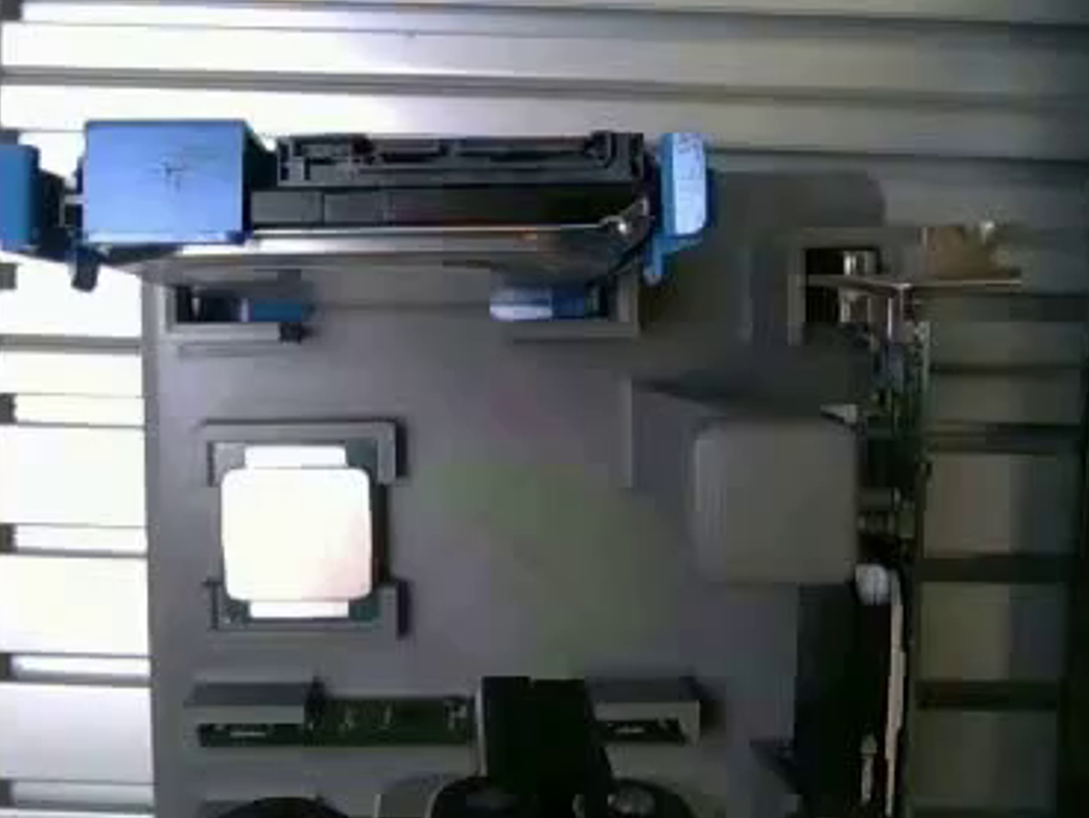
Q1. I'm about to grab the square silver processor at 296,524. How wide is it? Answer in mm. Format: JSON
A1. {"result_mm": 43}

